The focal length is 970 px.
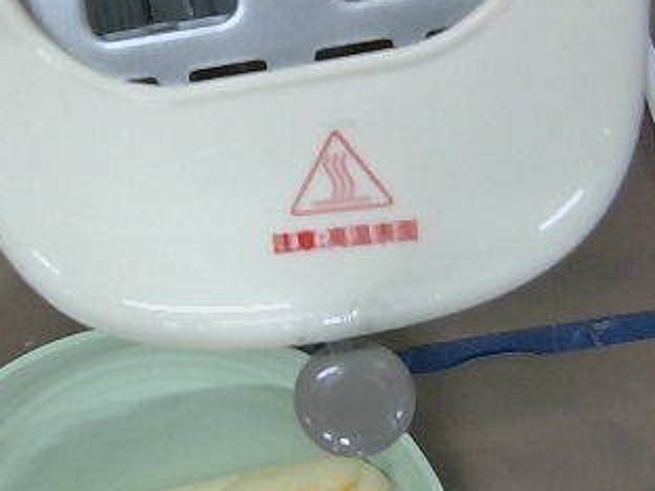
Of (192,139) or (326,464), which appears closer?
(192,139)

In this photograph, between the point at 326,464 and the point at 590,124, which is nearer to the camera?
the point at 590,124

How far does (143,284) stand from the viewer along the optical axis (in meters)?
0.17

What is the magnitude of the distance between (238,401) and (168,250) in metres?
0.17

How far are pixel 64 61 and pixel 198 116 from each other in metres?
0.03

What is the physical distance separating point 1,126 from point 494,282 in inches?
3.55

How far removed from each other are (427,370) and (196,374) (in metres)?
0.08

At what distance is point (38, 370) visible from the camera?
0.31 m

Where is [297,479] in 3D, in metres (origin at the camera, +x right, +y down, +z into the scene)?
(-0.010, 0.077, 0.317)

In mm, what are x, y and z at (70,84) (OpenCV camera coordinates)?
(-44, -27, 164)

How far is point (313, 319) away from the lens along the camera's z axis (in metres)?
0.17

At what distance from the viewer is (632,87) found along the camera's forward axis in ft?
0.55

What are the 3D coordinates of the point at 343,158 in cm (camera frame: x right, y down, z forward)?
(0.3, -1.5, 16.6)

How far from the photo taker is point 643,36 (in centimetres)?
16.8

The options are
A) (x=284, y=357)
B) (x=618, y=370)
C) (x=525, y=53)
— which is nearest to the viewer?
(x=525, y=53)

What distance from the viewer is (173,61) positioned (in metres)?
0.17

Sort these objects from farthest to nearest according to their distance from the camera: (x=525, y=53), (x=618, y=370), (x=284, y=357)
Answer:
(x=618, y=370)
(x=284, y=357)
(x=525, y=53)

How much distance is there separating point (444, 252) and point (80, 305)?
0.214 feet

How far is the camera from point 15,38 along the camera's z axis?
0.16 metres

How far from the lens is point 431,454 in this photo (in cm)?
34.4

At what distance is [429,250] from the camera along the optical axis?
16.9cm

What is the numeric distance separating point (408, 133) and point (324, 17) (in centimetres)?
2.4

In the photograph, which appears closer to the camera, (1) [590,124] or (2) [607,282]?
(1) [590,124]
